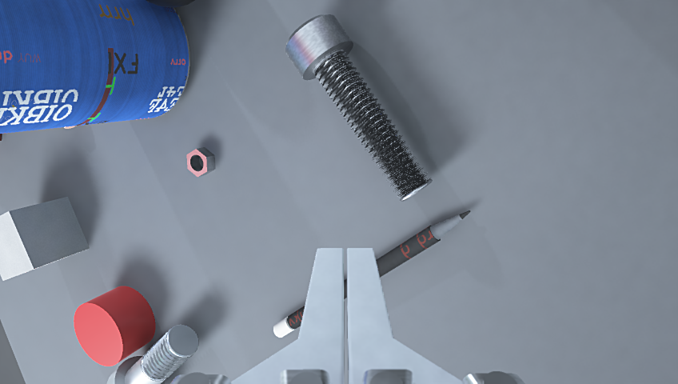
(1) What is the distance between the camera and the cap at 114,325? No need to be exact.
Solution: 0.26m
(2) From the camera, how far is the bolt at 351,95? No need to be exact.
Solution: 0.18m
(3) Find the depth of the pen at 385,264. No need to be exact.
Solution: 0.20m
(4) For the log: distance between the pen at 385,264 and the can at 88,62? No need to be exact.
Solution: 0.15m
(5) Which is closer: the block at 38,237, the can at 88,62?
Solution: the can
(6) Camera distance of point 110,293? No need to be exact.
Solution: 0.28m
